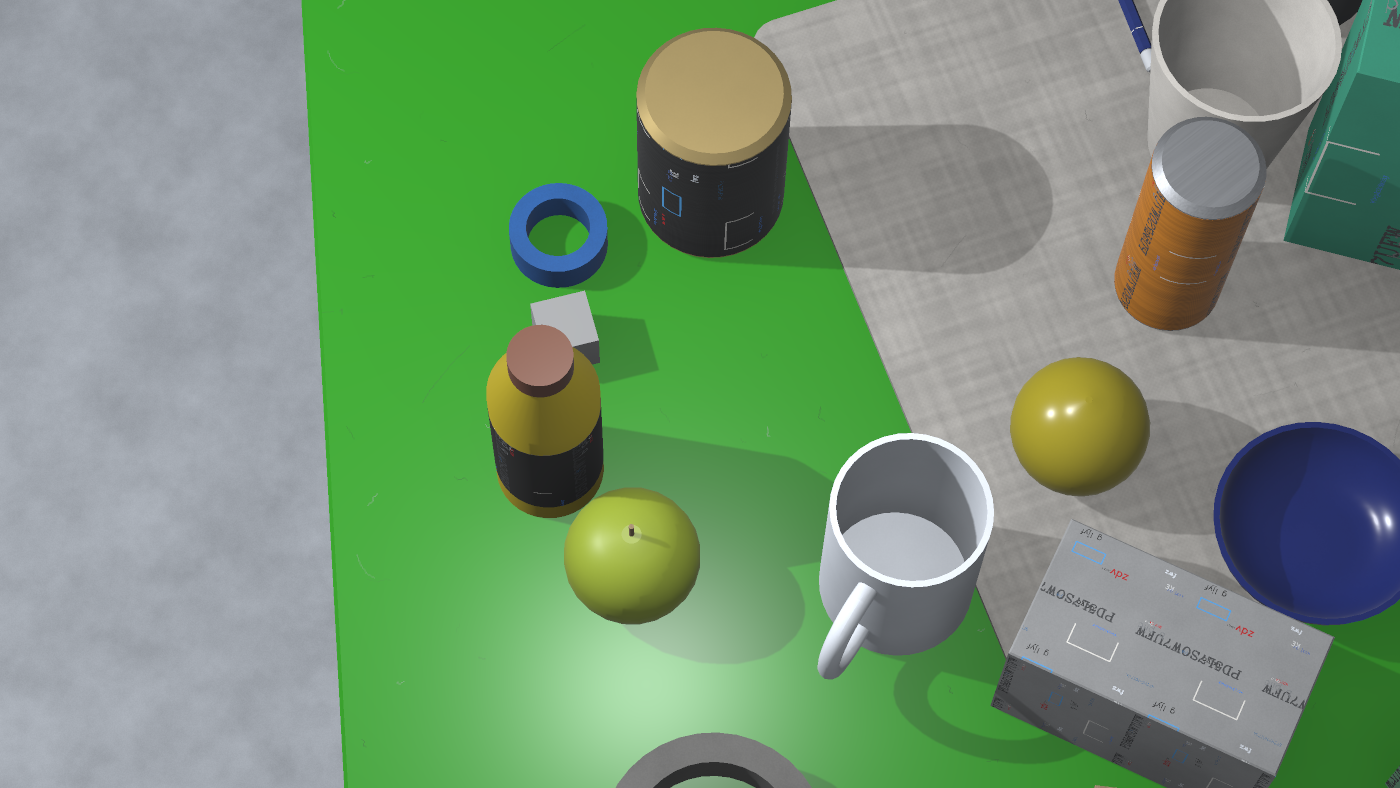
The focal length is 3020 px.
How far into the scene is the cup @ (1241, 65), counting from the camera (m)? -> 1.53 m
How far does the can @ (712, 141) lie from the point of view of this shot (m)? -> 1.42 m
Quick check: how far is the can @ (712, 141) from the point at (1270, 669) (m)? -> 0.35 m
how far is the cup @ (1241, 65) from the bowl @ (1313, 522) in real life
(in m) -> 0.24 m
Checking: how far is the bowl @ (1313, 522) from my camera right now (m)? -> 1.46 m
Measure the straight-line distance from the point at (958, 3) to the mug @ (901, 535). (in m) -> 0.30 m
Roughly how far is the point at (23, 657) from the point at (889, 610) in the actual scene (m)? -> 1.05 m
